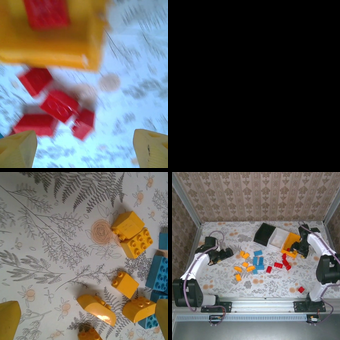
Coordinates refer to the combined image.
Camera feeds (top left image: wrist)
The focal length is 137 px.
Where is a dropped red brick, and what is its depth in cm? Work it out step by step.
Position in the image: (45, 14)
Endpoints: (27, 14), (68, 14)
Span in the image = 68 - 27 = 41 px
Physical span ≈ 4.2 cm
Depth = focal length × physical span / span in the image = 137 × 4.2 / 41 = 14.0 cm
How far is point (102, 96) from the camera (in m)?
0.195
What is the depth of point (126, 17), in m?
0.146
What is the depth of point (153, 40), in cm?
15.2
